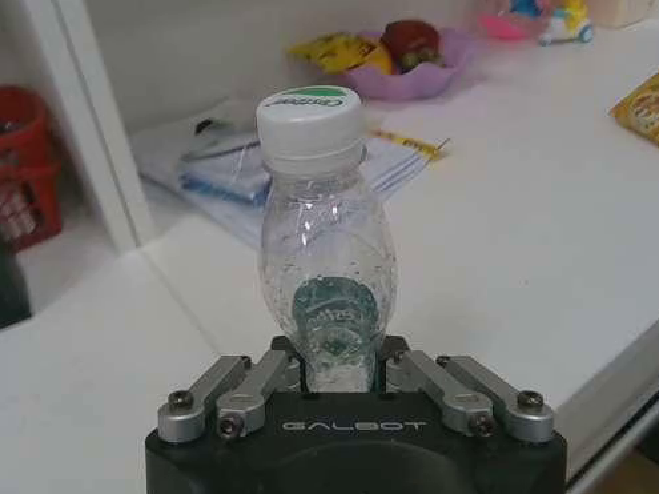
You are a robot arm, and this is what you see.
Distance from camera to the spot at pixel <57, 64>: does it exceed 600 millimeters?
No

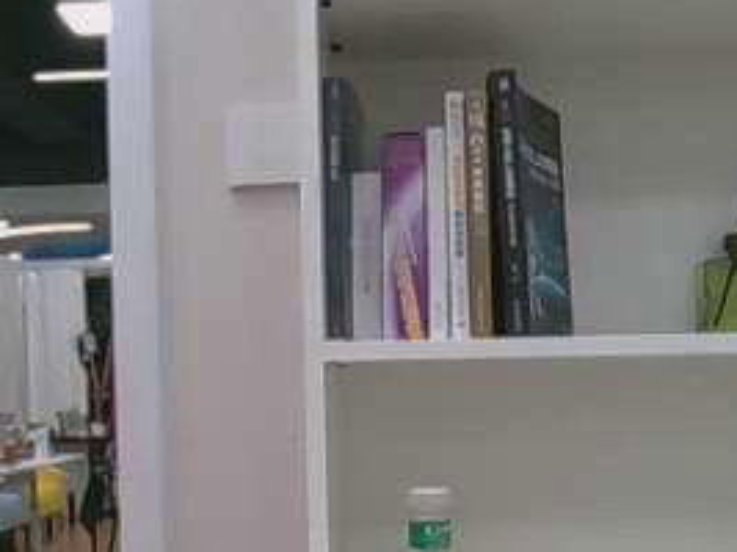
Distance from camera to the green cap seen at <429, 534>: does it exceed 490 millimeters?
Yes

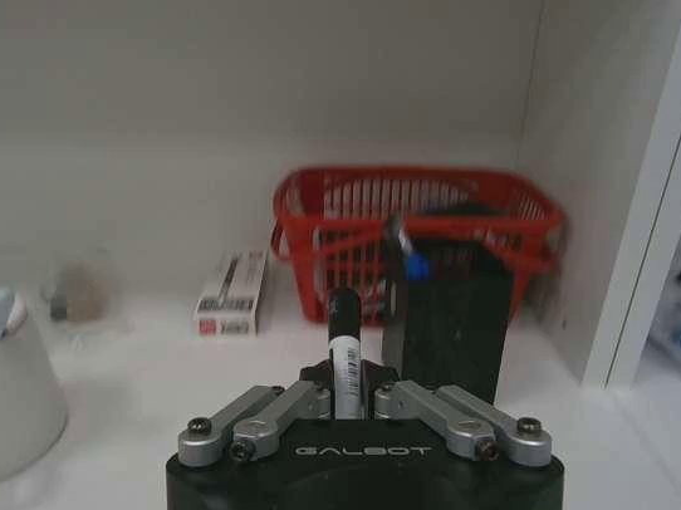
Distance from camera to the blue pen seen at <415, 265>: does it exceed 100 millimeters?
Yes

